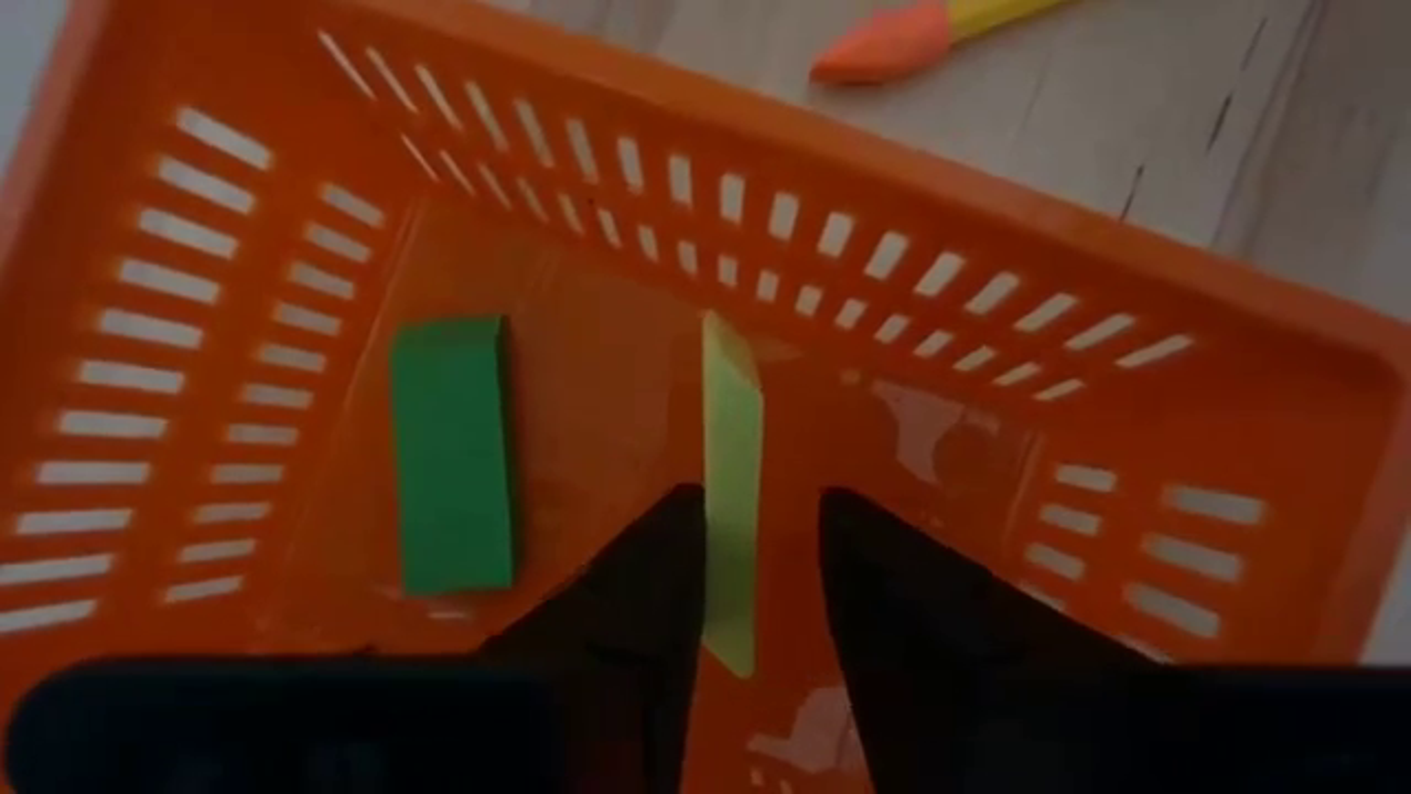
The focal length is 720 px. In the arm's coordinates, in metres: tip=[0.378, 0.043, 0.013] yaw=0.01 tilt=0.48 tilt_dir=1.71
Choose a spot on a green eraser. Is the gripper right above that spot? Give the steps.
Green eraser: pixel (450, 451)
Going straight down, the gripper lands at: (773, 521)
Gap right in the image ≈ -0.056 m
Gap up in the image ≈ 0.013 m
Image right, in the arm's axes = (cos(yaw), sin(yaw)) = (cos(0.01), sin(0.01)) = (1.000, 0.010)
Image up, in the arm's axes = (-sin(yaw), cos(yaw)) = (-0.010, 1.000)
Move = gap right * image right + gap up * image up = -0.056 * (1.000, 0.010) + 0.013 * (-0.010, 1.000) = (-0.056, 0.012) m
New position = tip + move = (0.378, 0.043) + (-0.056, 0.012) = (0.322, 0.055) m
Length of the move = sqrt((-0.056)^2 + 0.012^2) = 0.057 m
Lined up (within 0.02 m)? 0.057 >= 0.02, so no
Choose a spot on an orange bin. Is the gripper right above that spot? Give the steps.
Orange bin: pixel (199, 243)
Going straight down, the gripper lands at: (773, 521)
Gap right in the image ≈ -0.082 m
Gap up in the image ≈ 0.041 m
Image right, in the arm's axes = (cos(yaw), sin(yaw)) = (cos(0.01), sin(0.01)) = (1.000, 0.010)
Image up, in the arm's axes = (-sin(yaw), cos(yaw)) = (-0.010, 1.000)
Move = gap right * image right + gap up * image up = -0.082 * (1.000, 0.010) + 0.041 * (-0.010, 1.000) = (-0.082, 0.040) m
New position = tip + move = (0.378, 0.043) + (-0.082, 0.040) = (0.296, 0.083) m
Length of the move = sqrt((-0.082)^2 + 0.040^2) = 0.091 m
Lined up (within 0.02 m)? 0.091 >= 0.02, so no
